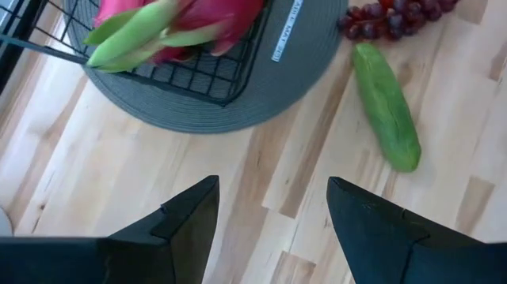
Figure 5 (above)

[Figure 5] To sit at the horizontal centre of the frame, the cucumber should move left.
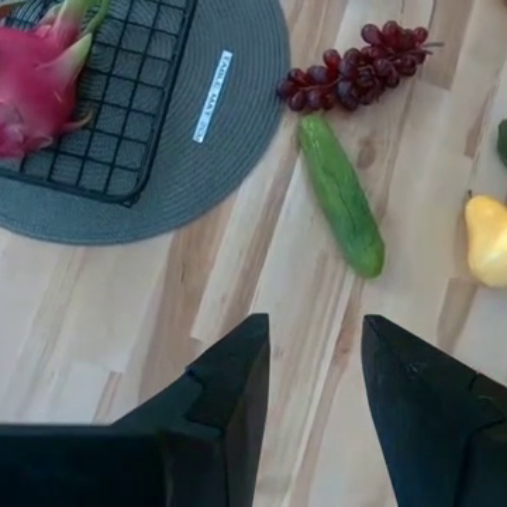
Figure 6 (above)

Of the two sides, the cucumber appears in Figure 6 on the right.
